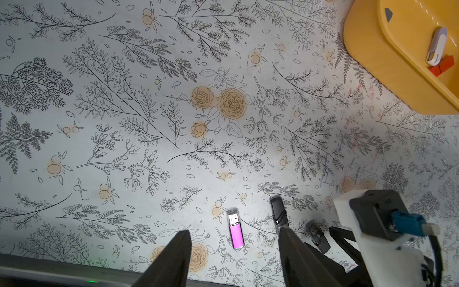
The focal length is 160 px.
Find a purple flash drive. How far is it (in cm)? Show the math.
Pixel: (235, 224)
Opposite edges: (232, 210), (239, 248)
Size in pixels = √((239 - 232)² + (248 - 210)²) = 39 px
True size ≈ 5.1 cm
Distance = focal length · true size / size in pixels = 160 · 5.1 / 39 = 20.9 cm
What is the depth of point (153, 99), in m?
0.20
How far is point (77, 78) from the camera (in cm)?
17.8
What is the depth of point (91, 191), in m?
0.19
